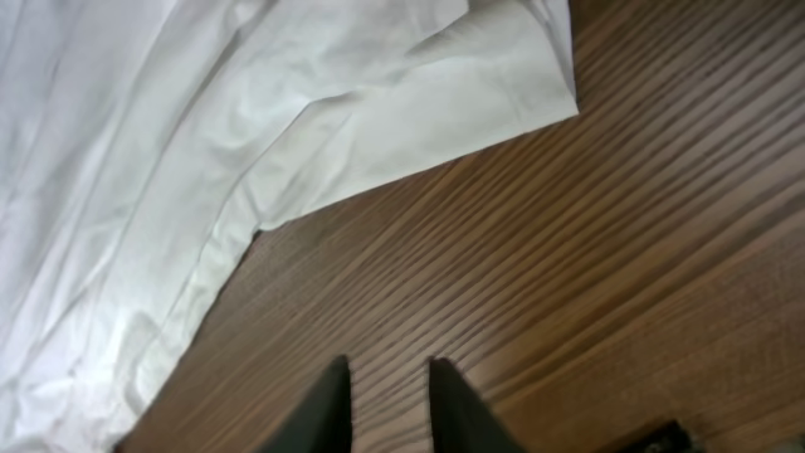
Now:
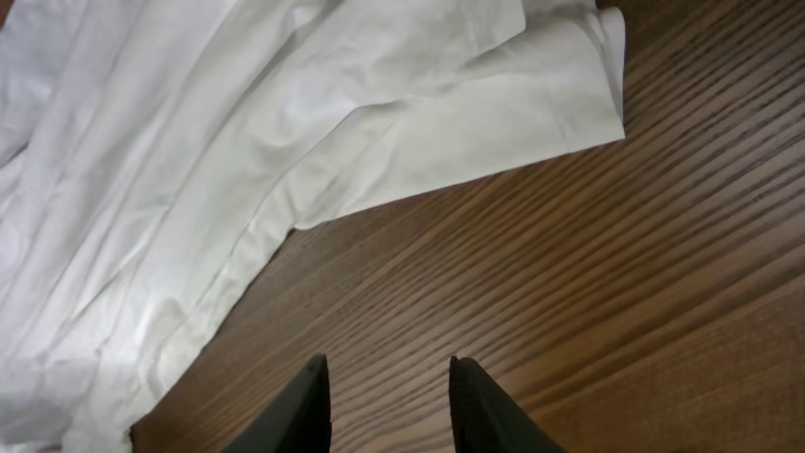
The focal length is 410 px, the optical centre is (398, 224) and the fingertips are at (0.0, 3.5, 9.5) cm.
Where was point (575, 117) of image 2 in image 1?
[528, 96]
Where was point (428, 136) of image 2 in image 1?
[384, 126]
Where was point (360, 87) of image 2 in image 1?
[309, 81]
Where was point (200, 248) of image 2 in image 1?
[165, 257]
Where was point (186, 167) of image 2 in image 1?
[142, 176]
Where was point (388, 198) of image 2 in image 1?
[351, 192]
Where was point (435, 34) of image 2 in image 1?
[378, 22]
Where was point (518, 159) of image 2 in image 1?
[476, 143]
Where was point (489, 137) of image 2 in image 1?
[445, 122]
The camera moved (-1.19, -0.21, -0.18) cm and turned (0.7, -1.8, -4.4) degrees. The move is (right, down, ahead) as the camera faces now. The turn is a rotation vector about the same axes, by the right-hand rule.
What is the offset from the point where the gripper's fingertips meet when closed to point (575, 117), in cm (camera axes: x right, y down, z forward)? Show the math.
In image 1: (528, 96)
Lens distortion: small
With the camera's turn undone = (528, 96) rotated by (-0.7, 1.8, 4.4) degrees = (551, 111)
Shift in x = 551 - 575 = -24 px
Pixels from centre = 551 - 398 = 153 px
Depth = (focal length · move right - pixels from centre · move ahead) / shift = (410 · (-1.19) - 153 · (-0.18)) / (-24) = (-487.9 - (-27.54)) / (-24) = -460.36 / (-24) = 19.2 cm
Right of the camera = (x - centre x) · depth / focal length = (575 - 398) · 19.2 / 410 = 8.3 cm
Down from the camera = (y - centre y) · depth / focal length = (117 - 224) · 19.2 / 410 = -5.0 cm
From the fingertips = (right, down, depth) - fingertips = (8.3, -5.0, 19.2) - (0.0, 3.5, 9.5) = (8.3, -8.5, 9.7) cm
Between the fingers? no
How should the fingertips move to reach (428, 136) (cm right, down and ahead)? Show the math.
In image 1: (384, 126)
Lens distortion: small
With the camera's turn undone = (384, 126) rotated by (-0.7, 1.8, 4.4) degrees = (404, 131)
Shift in x = 404 - 428 = -24 px
Pixels from centre = 404 - 398 = 6 px
Depth = (focal length · move right - pixels from centre · move ahead) / shift = (410 · (-1.19) - 6 · (-0.18)) / (-24) = (-487.9 - (-1.08)) / (-24) = -486.82 / (-24) = 20.3 cm
Right of the camera = (x - centre x) · depth / focal length = (428 - 398) · 20.3 / 410 = 1.5 cm
Down from the camera = (y - centre y) · depth / focal length = (136 - 224) · 20.3 / 410 = -4.4 cm
From the fingertips = (right, down, depth) - fingertips = (1.5, -4.4, 20.3) - (0.0, 3.5, 9.5) = (1.5, -7.9, 10.8) cm
Between the fingers? no
